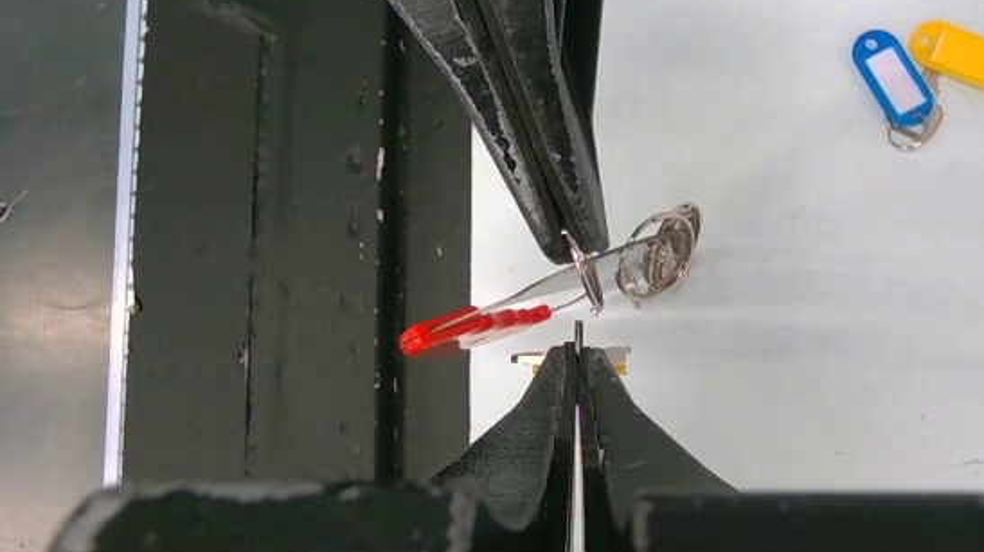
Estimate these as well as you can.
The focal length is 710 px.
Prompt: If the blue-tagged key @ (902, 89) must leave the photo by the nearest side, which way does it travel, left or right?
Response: Right.

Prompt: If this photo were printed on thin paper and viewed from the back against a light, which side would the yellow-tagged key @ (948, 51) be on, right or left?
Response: Left.

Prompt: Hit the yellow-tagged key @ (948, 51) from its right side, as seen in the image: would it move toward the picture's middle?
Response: Yes.

